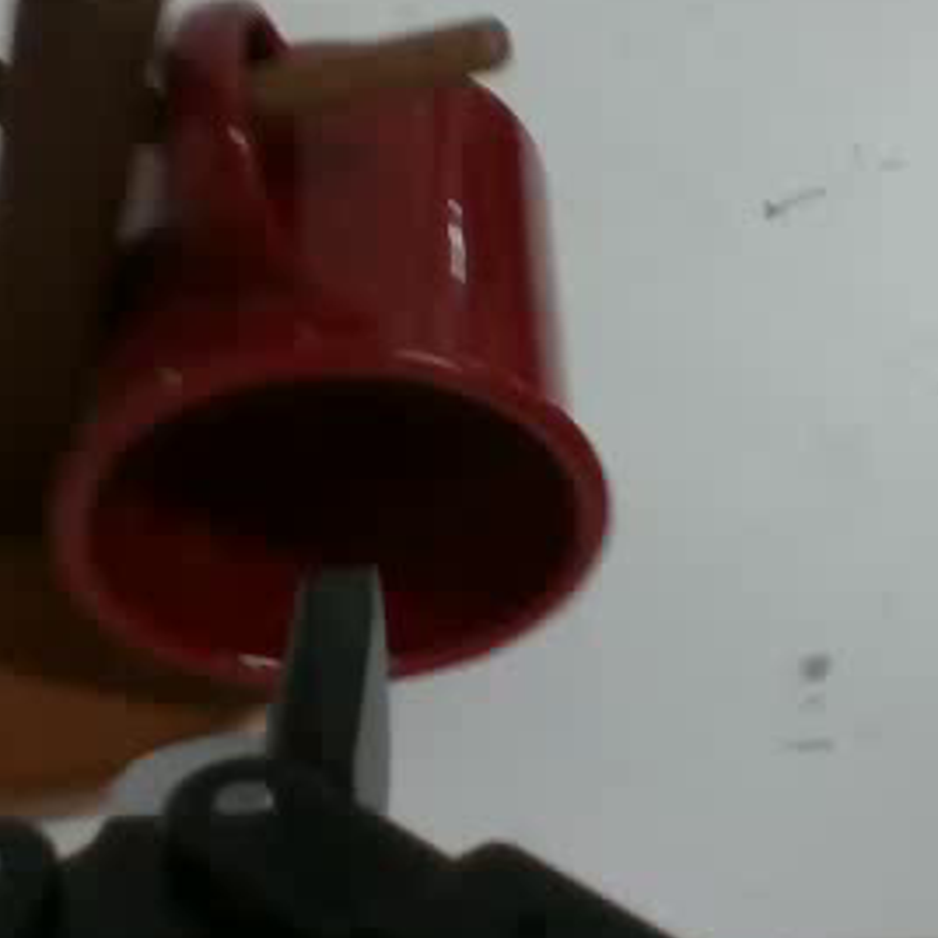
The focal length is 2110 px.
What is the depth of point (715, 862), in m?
0.470
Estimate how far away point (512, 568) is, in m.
0.410
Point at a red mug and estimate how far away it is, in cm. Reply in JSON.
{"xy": [369, 453], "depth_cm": 44.4}
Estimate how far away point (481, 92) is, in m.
0.400
